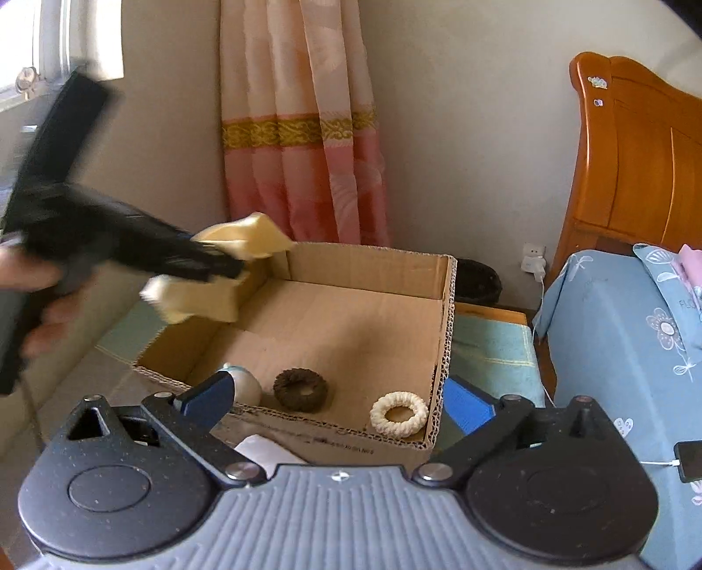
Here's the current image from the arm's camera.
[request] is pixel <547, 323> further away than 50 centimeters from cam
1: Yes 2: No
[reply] 1
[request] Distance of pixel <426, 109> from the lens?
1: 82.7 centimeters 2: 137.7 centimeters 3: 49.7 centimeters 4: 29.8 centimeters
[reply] 1
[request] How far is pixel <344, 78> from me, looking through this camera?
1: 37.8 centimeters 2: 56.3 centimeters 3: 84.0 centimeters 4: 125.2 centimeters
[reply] 2
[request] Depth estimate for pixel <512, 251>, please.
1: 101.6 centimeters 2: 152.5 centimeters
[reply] 1
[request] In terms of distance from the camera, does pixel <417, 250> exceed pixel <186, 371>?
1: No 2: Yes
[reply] 2
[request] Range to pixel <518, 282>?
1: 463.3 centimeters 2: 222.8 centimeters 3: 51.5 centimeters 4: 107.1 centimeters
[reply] 4
